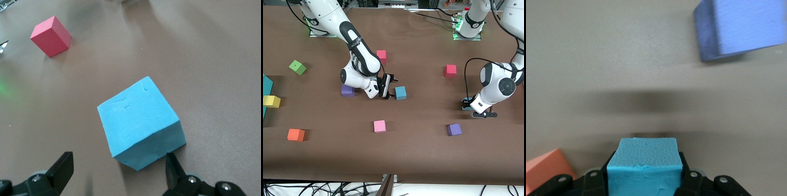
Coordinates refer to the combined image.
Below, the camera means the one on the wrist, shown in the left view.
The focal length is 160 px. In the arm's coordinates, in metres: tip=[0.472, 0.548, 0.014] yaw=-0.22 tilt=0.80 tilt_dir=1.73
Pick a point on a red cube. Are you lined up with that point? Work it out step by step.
Red cube: at (51, 35)
Where the gripper would land if lowered straight down: (121, 156)
Gap right in the image ≈ -0.169 m
Gap up in the image ≈ 0.276 m
Image right, in the arm's axes = (cos(yaw), sin(yaw)) = (cos(-0.22), sin(-0.22)) = (0.976, -0.218)
Image up, in the arm's axes = (-sin(yaw), cos(yaw)) = (0.218, 0.976)
Move = gap right · image right + gap up · image up = -0.169 · (0.976, -0.218) + 0.276 · (0.218, 0.976) = (-0.105, 0.306) m
New position = tip + move = (0.472, 0.548) + (-0.105, 0.306) = (0.367, 0.854) m
Distance to move = √((-0.105)² + 0.306²) = 0.324 m
Lined up (within 0.02 m)? 0.324 ≥ 0.02, so no
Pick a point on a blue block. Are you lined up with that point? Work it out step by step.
Blue block: at (140, 122)
Where the gripper would land if lowered straight down: (121, 156)
Gap right in the image ≈ 0.033 m
Gap up in the image ≈ 0.016 m
Image right, in the arm's axes = (cos(yaw), sin(yaw)) = (cos(-0.22), sin(-0.22)) = (0.976, -0.218)
Image up, in the arm's axes = (-sin(yaw), cos(yaw)) = (0.218, 0.976)
Move = gap right · image right + gap up · image up = 0.033 · (0.976, -0.218) + 0.016 · (0.218, 0.976) = (0.036, 0.008) m
New position = tip + move = (0.472, 0.548) + (0.036, 0.008) = (0.508, 0.556) m
Distance to move = √(0.036² + 0.008²) = 0.037 m
Lined up (within 0.02 m)? 0.037 ≥ 0.02, so no
